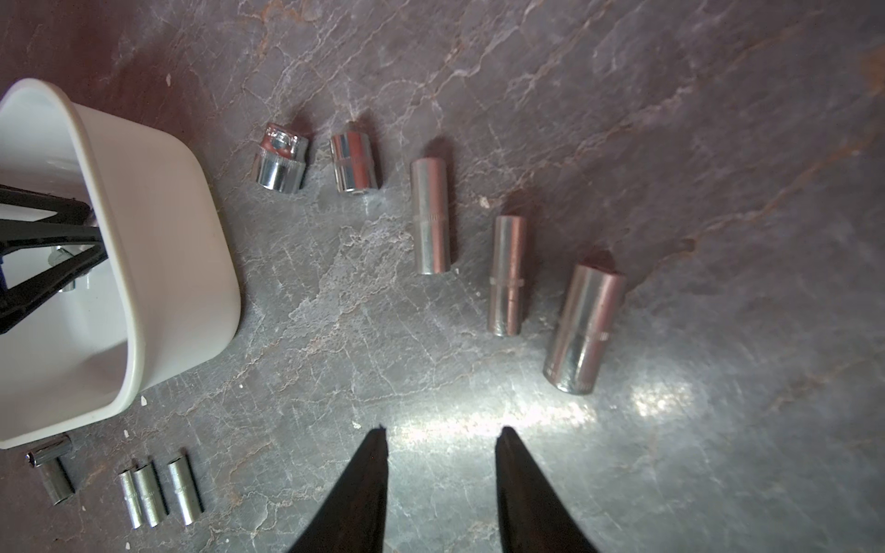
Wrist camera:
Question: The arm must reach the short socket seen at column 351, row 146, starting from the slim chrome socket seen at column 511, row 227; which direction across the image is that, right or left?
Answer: left

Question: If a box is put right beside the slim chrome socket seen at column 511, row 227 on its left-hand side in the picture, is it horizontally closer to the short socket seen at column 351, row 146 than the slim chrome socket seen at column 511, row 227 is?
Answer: yes

